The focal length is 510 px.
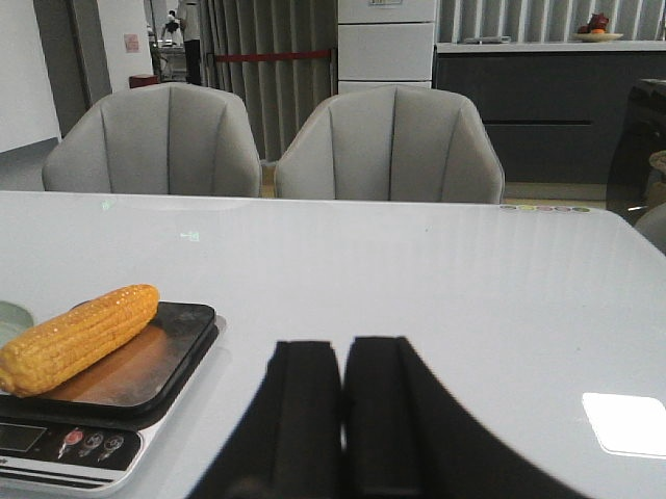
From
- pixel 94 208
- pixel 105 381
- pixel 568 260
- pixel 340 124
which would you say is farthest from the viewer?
pixel 340 124

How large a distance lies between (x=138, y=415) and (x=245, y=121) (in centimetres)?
90.0

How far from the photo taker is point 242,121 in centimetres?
116.2

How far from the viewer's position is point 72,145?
1.143 meters

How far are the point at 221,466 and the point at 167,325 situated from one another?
39.5 centimetres

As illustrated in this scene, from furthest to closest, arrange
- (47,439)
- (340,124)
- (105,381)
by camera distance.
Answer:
(340,124) → (105,381) → (47,439)

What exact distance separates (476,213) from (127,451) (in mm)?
626

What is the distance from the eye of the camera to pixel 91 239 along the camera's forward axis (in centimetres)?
74.6

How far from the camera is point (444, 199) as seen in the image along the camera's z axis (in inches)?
43.09

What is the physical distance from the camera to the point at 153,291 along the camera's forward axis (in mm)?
442

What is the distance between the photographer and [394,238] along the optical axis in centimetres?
72.5

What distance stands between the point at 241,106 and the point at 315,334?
0.825 metres

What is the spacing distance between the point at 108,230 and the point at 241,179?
0.379 m

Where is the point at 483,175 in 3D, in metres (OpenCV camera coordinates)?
(0.301, -0.122, 1.007)

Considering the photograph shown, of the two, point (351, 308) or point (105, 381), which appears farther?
point (351, 308)

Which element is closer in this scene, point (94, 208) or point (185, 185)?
point (94, 208)

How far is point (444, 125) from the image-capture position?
1096 millimetres

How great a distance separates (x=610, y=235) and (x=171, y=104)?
966 millimetres

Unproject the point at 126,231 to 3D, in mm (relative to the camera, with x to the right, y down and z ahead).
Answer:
(-306, -9, 775)

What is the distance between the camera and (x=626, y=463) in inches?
13.75

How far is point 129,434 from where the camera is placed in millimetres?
345

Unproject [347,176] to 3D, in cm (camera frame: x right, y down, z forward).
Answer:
(3.9, -13.8, 115.7)

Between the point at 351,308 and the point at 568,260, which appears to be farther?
the point at 568,260
